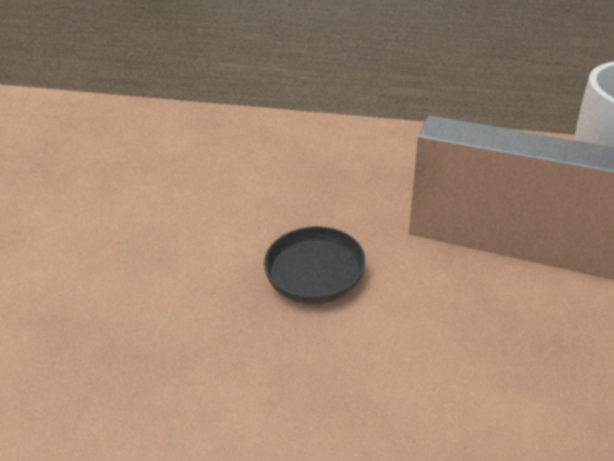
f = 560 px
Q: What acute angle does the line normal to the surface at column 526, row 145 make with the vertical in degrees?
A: 0°.
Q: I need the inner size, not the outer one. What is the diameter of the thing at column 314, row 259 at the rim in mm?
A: 65 mm.
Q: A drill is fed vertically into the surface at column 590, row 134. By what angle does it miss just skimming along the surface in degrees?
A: 4°.
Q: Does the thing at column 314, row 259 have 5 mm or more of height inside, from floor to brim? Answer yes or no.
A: Yes.
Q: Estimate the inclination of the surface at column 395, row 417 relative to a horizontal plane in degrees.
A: 0°.
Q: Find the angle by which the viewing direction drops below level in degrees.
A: 41°.
